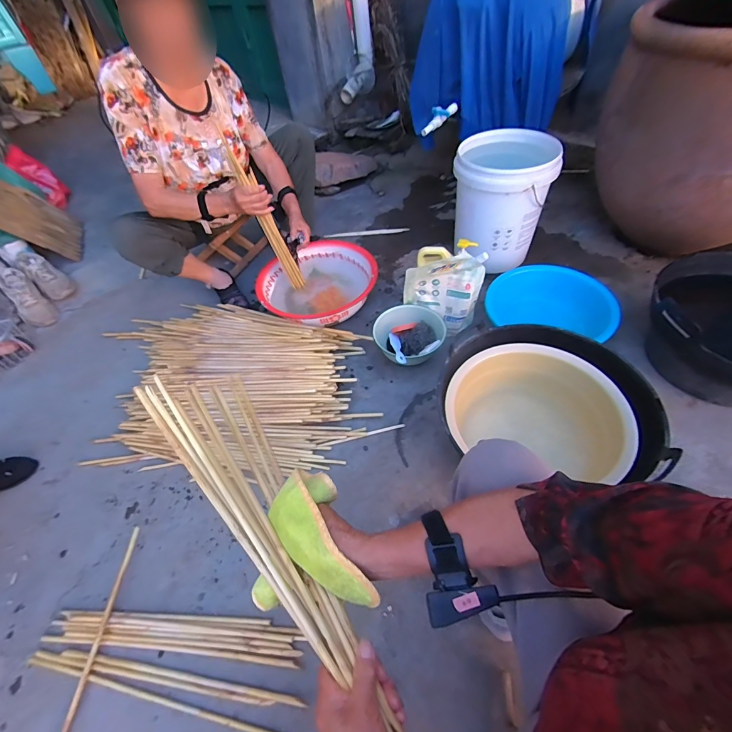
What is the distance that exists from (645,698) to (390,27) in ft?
7.239

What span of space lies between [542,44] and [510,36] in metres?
0.094

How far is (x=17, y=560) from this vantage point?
0.793m

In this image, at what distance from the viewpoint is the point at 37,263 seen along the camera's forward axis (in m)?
1.240

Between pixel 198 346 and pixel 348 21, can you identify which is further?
pixel 348 21

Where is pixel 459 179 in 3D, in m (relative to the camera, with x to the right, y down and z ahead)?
(0.273, -0.541, 1.041)

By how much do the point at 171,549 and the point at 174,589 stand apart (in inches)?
3.47

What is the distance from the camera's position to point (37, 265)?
4.064 ft

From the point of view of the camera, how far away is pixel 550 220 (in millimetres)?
1329

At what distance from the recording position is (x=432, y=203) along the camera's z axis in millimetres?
1455

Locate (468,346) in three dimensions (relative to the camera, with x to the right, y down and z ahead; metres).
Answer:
(0.236, -0.044, 0.827)

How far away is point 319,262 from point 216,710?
115.0 centimetres

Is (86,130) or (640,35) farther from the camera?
(86,130)

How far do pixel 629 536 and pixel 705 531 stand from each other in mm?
48

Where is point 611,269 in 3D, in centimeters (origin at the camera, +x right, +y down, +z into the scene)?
(74.9, -29.6, 109.5)

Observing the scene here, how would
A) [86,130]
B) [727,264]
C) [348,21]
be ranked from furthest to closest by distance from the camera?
[86,130]
[348,21]
[727,264]

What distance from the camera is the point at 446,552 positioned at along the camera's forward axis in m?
0.349

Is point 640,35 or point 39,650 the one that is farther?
point 640,35

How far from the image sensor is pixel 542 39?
103.2cm

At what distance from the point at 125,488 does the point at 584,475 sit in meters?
1.046

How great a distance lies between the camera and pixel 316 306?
1.135 metres

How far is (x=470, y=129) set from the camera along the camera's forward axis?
124.4 centimetres

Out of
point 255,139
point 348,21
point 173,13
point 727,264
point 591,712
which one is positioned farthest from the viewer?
point 348,21
